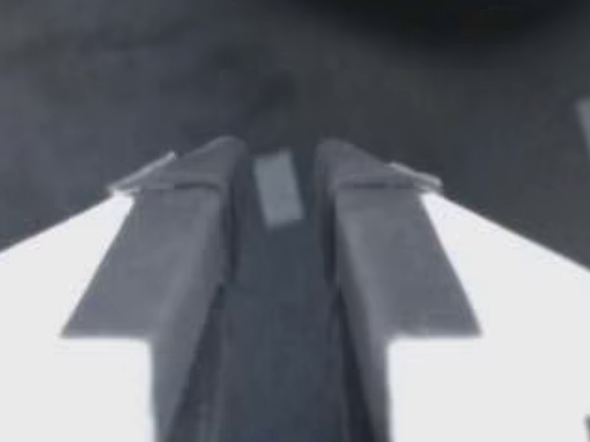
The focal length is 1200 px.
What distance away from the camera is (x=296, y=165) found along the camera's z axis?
322mm

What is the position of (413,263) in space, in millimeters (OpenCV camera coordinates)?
(8, 3, 83)

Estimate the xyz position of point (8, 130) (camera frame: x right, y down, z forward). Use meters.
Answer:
(-0.078, -0.025, 0.324)

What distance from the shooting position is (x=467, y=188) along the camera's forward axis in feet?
1.051

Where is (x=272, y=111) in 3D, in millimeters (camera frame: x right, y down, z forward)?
(-6, -30, 325)

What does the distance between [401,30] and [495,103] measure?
0.108ft

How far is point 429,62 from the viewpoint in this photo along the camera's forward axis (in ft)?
1.077

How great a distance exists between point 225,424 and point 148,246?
0.225m

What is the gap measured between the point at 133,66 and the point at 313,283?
7.8cm

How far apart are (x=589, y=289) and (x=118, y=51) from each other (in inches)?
10.38

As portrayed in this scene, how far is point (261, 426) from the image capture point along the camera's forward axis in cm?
30.7

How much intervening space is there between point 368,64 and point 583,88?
0.059 metres

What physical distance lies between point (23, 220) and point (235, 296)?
61 mm

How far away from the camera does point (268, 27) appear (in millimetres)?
331

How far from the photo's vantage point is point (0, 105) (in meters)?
0.326

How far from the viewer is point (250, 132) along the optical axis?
12.75 inches

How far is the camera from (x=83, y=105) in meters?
0.326

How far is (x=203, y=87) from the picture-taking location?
327 mm
